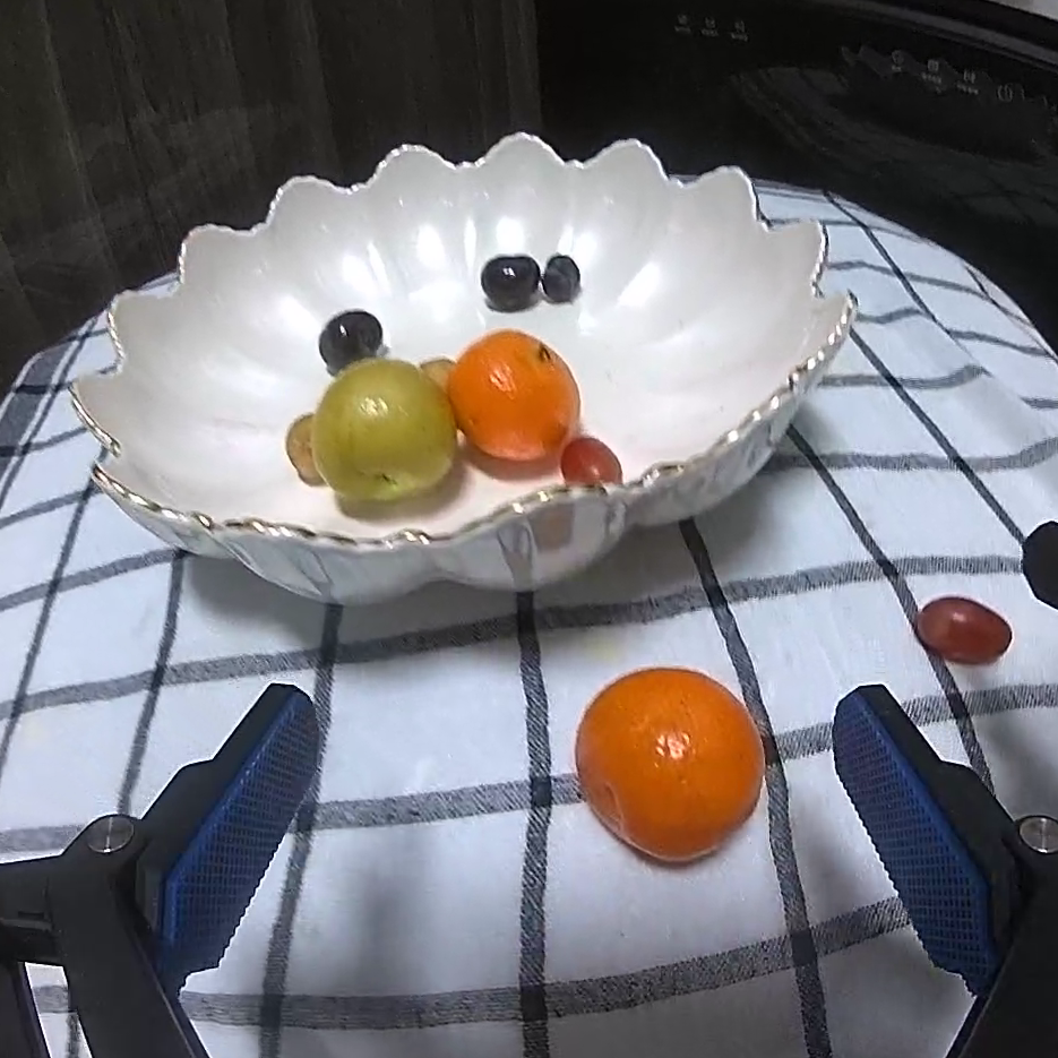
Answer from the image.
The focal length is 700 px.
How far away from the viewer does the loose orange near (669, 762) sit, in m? 0.135 m
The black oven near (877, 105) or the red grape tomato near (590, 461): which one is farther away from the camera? the black oven
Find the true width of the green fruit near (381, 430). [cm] 4.6 cm
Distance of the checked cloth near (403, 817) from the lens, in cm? 16.2 cm
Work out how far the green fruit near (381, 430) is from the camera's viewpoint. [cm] 20.5 cm
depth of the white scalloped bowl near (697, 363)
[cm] 27.9 cm
